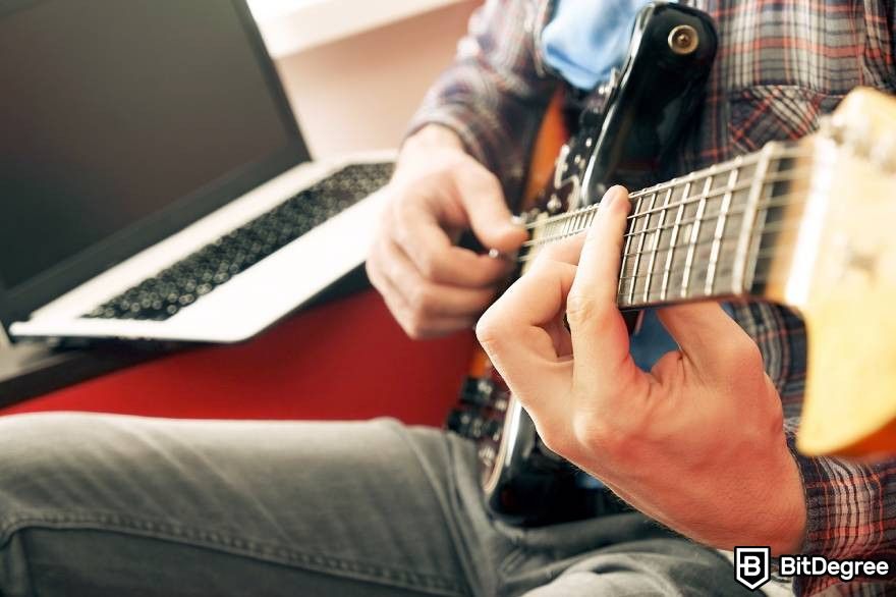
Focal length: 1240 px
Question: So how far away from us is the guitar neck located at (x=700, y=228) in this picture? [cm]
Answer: Roughly 96.9 centimeters.

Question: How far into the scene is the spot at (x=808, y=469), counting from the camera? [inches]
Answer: Depth: 46.0 inches.

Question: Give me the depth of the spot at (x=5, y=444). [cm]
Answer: The spot at (x=5, y=444) sits about 140.0 centimeters away.

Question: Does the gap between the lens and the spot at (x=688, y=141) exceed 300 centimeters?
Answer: No.

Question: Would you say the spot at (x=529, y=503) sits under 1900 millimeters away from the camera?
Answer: Yes.

